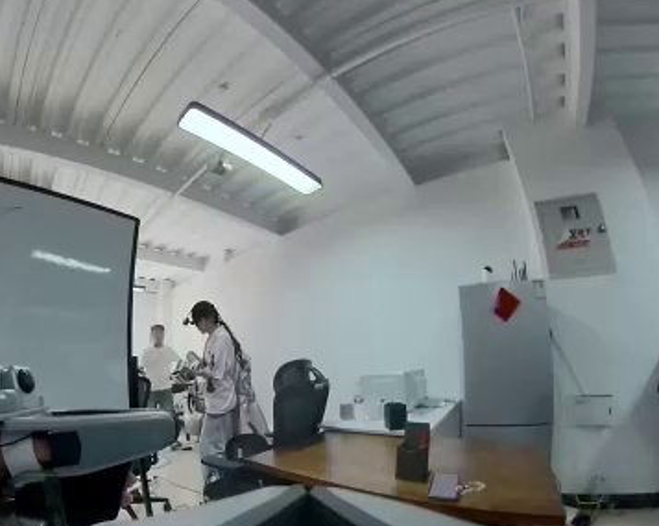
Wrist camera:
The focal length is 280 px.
When you look at this photo, can you tell me which of the two, pixel (407,360) or pixel (490,351), is positioned farther away from the camera that took it?

pixel (407,360)

When you look at this photo, can you tell me which of the two, pixel (274,275) or pixel (327,104), is positioned farther away from the camera that took it?

pixel (274,275)

When you look at this photo, can you tell me which of the two, pixel (442,397) or pixel (224,466), is positioned farther away from the camera that took it?

pixel (442,397)

the camera and pixel (233,449) less than 2 feet apart? (Y/N)

N.

How long would a straight line from pixel (224,466) to pixel (407,360) be (feet)? Digits only.

6

